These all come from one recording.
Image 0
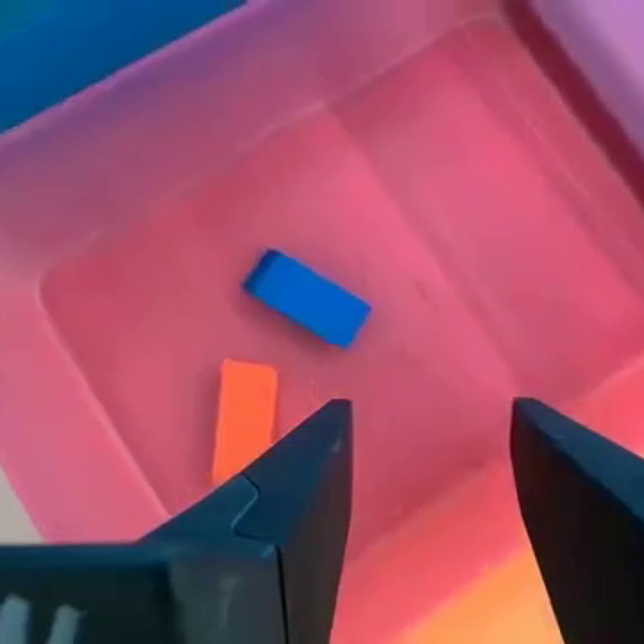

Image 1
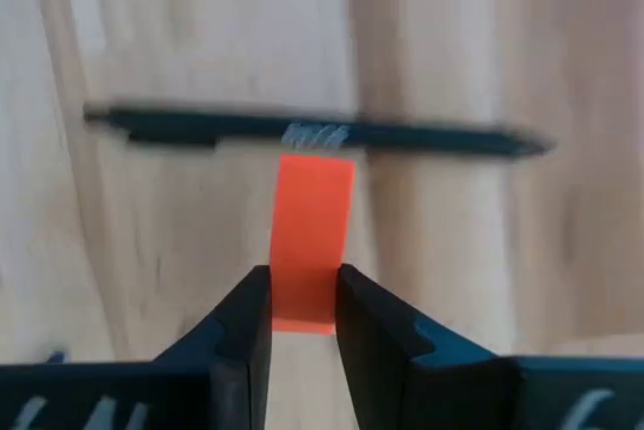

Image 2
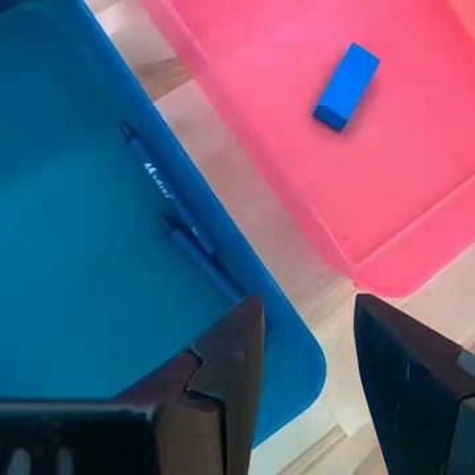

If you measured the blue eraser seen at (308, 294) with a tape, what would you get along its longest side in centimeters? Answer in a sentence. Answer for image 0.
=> The real-world length of the blue eraser seen at (308, 294) comes to approximately 4.9 centimetres.
